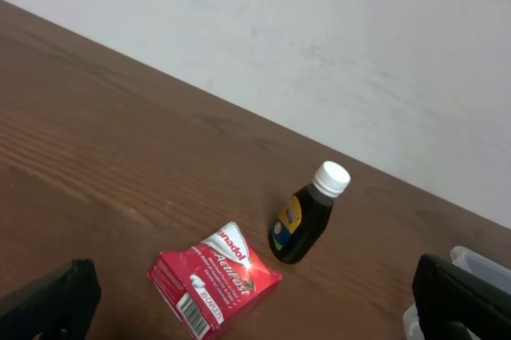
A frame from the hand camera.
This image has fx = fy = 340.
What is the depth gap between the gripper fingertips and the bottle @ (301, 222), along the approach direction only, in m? 0.191 meters
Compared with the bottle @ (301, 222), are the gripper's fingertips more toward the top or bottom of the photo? Bottom
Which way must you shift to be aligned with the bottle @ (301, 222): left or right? Right
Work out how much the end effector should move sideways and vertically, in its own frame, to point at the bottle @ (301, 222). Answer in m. Right: 0.052 meters, down: 0.127 meters
